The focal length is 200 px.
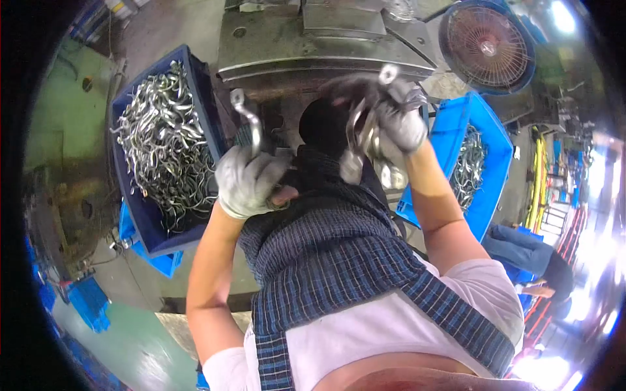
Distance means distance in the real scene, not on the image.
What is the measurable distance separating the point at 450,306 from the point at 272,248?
1.034 ft

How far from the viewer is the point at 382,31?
0.893 feet

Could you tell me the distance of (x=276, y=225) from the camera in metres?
0.408

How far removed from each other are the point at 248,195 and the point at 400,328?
0.679 feet

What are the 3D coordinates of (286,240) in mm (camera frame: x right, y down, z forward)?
(-80, 92, 356)

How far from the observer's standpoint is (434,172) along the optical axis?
0.264 metres

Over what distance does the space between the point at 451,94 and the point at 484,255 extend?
4.582ft

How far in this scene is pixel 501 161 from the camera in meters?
0.561

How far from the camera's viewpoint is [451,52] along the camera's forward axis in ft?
1.929

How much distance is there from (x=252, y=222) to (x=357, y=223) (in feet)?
0.750

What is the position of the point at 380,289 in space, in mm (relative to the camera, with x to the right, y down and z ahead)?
(52, 104, 186)

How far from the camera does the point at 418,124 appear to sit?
220 millimetres

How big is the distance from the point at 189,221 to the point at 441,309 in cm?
66.4

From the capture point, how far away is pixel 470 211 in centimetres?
60.7

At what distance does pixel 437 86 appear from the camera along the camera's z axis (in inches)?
45.36

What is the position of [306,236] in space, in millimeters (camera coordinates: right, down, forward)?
(-40, 81, 340)

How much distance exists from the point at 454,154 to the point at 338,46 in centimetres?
42.1

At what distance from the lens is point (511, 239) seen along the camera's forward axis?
1.096 m
